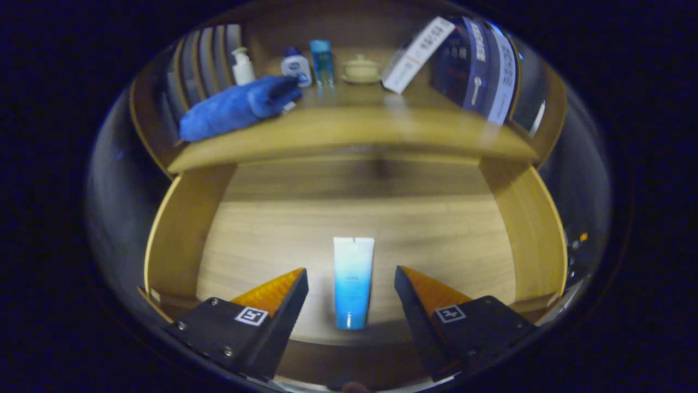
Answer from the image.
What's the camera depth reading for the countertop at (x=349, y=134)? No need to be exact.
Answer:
about 156 mm
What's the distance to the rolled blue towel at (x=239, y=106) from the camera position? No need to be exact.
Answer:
about 142 mm
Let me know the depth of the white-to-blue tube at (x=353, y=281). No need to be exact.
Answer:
about 159 mm
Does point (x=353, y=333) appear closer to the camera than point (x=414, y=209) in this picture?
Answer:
yes
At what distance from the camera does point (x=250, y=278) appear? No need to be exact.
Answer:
about 179 mm
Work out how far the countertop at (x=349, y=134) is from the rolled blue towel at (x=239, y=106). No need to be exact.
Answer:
about 136 mm
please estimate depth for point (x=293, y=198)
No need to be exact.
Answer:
about 255 mm
